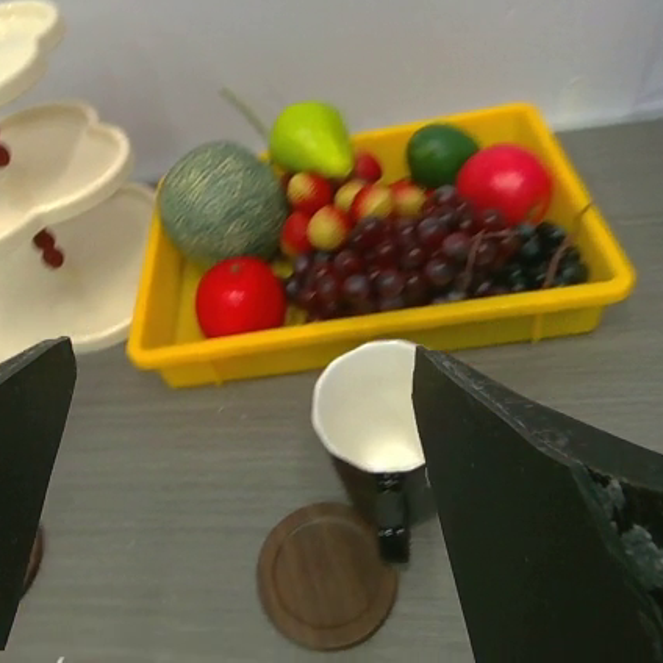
Input: Forward gap along the tool axis between gripper tips and the wooden coaster at (x=327, y=585)? In inches, please. Just the number.
Output: 0.7
Input: How far does the wooden coaster at (x=327, y=585) sit to either side of the jaws? In inches, please.
Output: 2.0 right
Input: Which way is the mug at (x=361, y=404), left or right of the gripper jaws?
Output: right
Input: Still short of the mug at (x=361, y=404) after the jaws advance 2 inches straight ahead?
Output: yes
